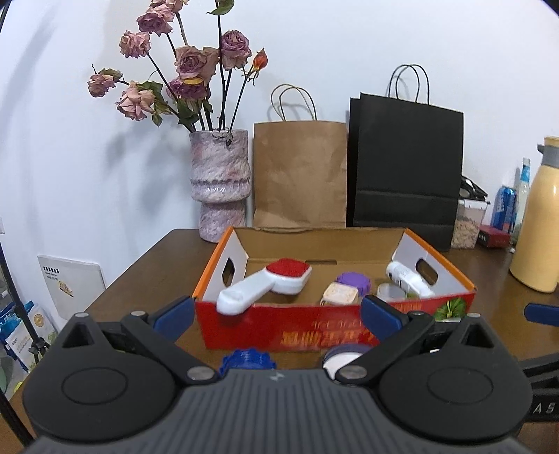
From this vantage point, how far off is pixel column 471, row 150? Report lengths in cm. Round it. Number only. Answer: 55
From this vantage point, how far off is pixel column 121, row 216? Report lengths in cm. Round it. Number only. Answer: 68
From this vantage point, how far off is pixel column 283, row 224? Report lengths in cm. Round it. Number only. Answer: 57
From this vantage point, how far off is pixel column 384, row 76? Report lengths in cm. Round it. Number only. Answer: 51
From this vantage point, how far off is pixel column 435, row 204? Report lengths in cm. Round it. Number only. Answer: 49
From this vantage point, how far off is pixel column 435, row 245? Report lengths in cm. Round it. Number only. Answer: 52
